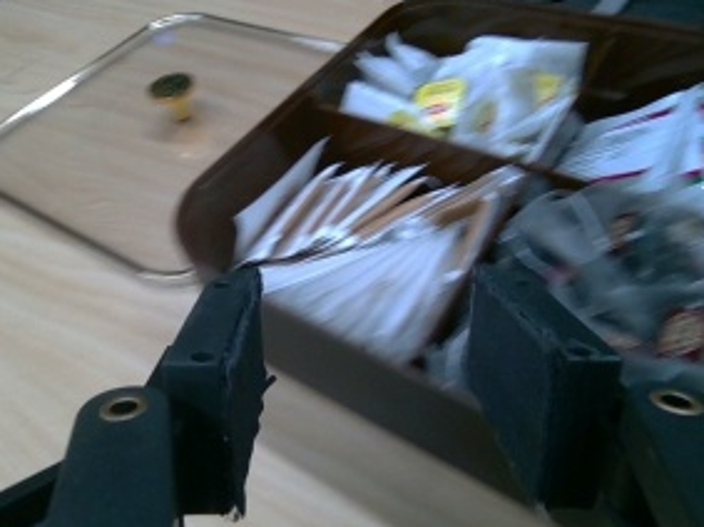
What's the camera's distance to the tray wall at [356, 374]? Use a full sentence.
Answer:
Relative to the camera, the tray wall at [356, 374] sits at a depth of 20.1 cm.
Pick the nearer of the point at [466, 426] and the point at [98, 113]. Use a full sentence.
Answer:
The point at [466, 426] and the point at [98, 113] differ in depth, and the closer of them is the point at [466, 426].
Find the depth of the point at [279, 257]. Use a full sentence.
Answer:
The picture puts the point at [279, 257] at a depth of 25.1 cm.
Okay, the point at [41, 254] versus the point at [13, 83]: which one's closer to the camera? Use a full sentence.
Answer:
Between the point at [41, 254] and the point at [13, 83], the one more in the foreground is the point at [41, 254].
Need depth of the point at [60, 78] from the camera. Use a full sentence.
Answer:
Along the camera's viewing axis, the point at [60, 78] is 44.9 cm out.
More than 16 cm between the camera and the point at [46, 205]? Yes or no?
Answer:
yes
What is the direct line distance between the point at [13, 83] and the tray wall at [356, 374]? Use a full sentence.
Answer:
The actual distance between the point at [13, 83] and the tray wall at [356, 374] is close to 43.2 cm.
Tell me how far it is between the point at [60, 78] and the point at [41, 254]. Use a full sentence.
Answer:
The point at [41, 254] lies at a distance from the point at [60, 78] of about 21.5 cm.
